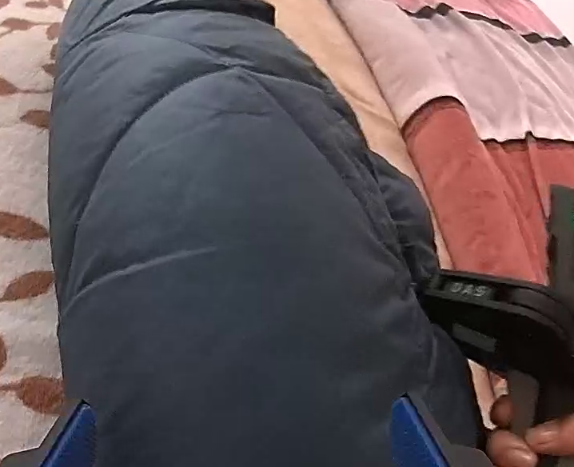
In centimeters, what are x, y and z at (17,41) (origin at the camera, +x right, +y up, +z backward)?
(-17.4, 13.3, -27.1)

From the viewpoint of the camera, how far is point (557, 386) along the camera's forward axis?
0.211 m

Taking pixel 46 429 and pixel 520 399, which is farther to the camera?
pixel 520 399

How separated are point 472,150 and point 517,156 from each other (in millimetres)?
158

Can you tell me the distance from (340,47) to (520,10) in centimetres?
60.8

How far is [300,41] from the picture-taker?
59.3 cm

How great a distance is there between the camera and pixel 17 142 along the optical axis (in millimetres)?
236

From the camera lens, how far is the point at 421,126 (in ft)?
2.002

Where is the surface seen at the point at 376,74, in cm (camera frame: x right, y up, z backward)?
(13.5, 23.7, -69.5)

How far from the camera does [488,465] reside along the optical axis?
8.3 cm

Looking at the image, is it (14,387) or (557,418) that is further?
(557,418)

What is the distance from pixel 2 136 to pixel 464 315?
266 millimetres

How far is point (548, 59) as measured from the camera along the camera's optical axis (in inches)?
34.46

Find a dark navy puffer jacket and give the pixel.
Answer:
(226, 267)

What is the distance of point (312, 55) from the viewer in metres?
0.589

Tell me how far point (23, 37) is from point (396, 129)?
19.37 inches

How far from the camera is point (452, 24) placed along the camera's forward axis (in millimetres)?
837

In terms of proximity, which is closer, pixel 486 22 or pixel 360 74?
pixel 360 74
